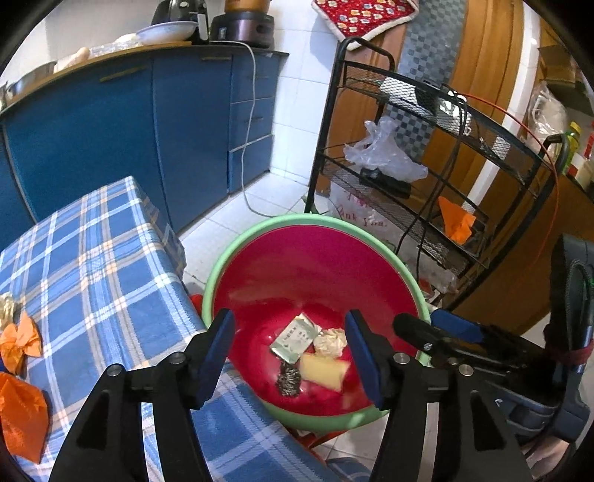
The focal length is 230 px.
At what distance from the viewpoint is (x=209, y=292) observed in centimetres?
21.5

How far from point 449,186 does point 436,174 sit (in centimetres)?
5.1

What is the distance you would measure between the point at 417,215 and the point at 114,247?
0.44 metres

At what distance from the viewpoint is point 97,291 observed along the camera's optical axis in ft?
0.52

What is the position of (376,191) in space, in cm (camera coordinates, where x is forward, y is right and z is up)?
(45.8, 18.1, 13.4)

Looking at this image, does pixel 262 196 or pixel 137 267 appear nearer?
pixel 137 267

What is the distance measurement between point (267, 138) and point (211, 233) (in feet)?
2.08

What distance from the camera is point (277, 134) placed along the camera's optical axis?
126.4 centimetres

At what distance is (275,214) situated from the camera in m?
1.18

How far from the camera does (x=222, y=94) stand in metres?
0.74

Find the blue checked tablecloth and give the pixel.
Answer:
(92,259)

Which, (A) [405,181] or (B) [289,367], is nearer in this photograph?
(B) [289,367]

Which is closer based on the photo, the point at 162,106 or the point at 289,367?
the point at 289,367

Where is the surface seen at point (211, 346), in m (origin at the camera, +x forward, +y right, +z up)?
(0.082, -0.032, -0.037)

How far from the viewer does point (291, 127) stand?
1.20 m

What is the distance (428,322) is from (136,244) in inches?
13.03

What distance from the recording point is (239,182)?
3.866 feet

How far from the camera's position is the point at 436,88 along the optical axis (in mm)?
234
